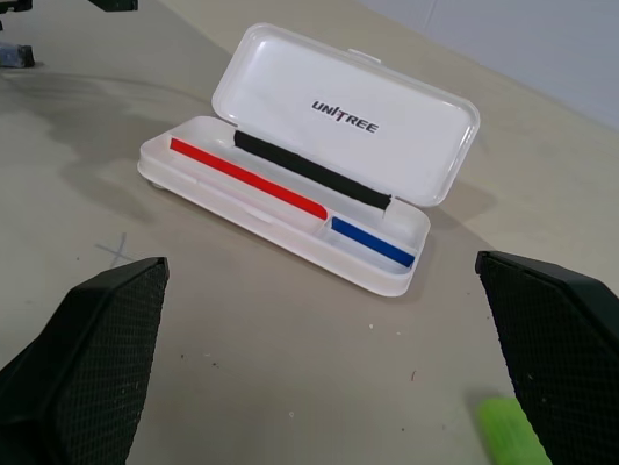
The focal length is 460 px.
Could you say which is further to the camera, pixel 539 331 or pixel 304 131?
pixel 304 131

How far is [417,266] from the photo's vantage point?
299 mm

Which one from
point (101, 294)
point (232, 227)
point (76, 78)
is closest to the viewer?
point (101, 294)

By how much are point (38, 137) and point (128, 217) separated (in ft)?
0.342

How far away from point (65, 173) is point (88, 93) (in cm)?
11.4

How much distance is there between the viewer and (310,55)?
335 mm

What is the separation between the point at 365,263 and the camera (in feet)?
0.855

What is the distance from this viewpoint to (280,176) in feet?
1.076

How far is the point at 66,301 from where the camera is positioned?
70 millimetres

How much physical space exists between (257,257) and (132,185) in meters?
0.101

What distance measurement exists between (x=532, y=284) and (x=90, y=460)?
77 mm

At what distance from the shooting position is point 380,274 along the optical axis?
0.260 meters

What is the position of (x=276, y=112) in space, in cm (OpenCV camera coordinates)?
(-2.4, -8.7, 33.1)

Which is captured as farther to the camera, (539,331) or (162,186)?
(162,186)

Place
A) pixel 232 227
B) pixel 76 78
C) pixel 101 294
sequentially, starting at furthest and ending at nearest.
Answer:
pixel 76 78, pixel 232 227, pixel 101 294

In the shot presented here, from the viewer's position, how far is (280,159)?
0.329 m

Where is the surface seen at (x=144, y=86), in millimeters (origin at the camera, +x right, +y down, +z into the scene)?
(-148, -131, 402)

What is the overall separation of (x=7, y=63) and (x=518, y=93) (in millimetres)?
639

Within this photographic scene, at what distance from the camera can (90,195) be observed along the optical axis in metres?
0.282

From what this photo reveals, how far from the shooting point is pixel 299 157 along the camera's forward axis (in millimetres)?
326

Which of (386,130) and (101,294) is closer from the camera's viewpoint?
(101,294)

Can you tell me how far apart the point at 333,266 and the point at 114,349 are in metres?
0.202

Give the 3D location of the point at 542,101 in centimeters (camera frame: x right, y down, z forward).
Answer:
(33.5, -18.8, 66.9)
